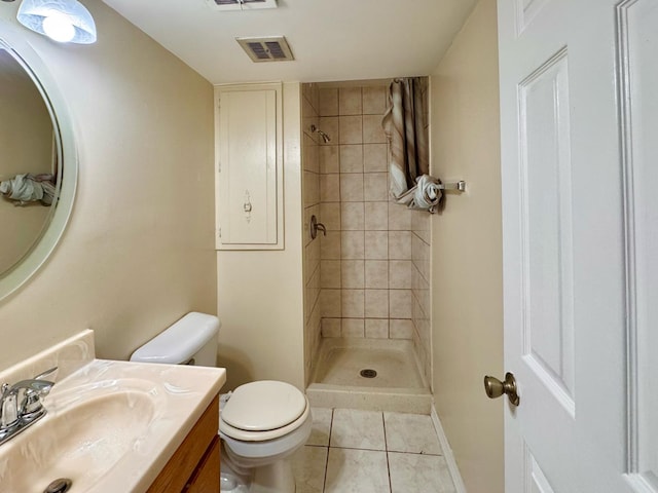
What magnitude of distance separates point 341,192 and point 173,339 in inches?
74.5

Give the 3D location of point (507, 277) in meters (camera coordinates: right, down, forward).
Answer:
(0.40, 0.07, 0.73)

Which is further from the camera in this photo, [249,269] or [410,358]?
[410,358]

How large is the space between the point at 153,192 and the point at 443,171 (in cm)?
138

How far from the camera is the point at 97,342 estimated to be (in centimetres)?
112

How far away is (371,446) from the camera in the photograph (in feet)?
5.98

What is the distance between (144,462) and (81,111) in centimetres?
104

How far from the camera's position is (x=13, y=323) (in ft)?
2.80

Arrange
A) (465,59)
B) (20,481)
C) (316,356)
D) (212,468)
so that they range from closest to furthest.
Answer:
(20,481)
(212,468)
(465,59)
(316,356)

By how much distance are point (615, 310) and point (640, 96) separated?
0.80 ft

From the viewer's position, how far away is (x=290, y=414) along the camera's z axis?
4.52 feet

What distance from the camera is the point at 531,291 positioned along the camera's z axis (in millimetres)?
623

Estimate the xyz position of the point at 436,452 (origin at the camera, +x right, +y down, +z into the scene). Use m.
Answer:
(0.58, 1.11, 1.77)

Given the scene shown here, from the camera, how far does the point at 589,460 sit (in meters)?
0.44

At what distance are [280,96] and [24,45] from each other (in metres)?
1.24

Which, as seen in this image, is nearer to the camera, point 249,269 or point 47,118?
point 47,118

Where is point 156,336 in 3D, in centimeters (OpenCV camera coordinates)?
(-74, 39, 141)

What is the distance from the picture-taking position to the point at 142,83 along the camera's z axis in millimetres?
1333

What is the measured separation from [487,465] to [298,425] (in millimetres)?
721

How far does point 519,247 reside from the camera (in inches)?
25.8

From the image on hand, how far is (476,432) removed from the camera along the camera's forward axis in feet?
4.24

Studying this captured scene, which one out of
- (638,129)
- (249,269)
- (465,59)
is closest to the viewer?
(638,129)

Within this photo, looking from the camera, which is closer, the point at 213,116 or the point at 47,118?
the point at 47,118
